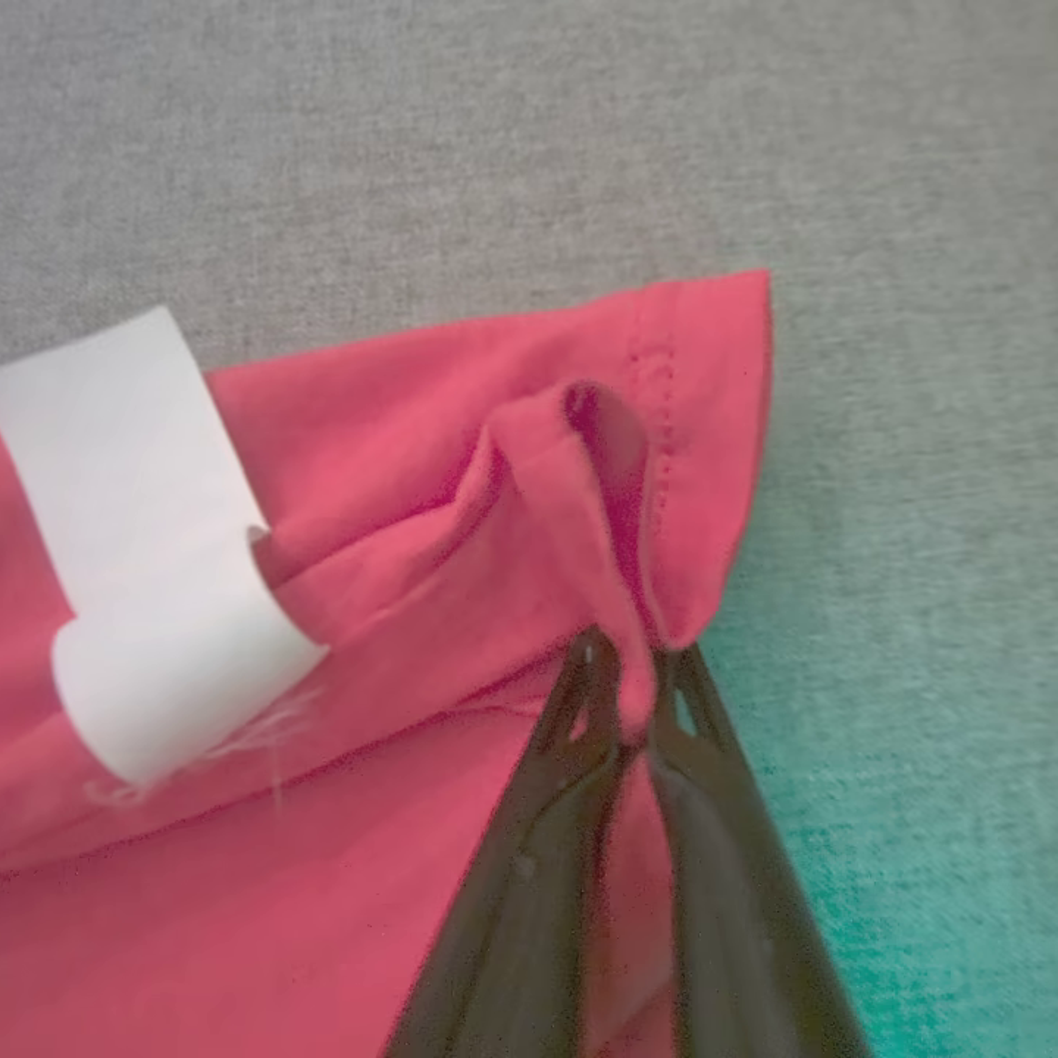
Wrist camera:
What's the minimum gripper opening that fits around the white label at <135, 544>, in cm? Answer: Around 2.7 cm across.
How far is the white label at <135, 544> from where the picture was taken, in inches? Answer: Roughly 3.6 in.
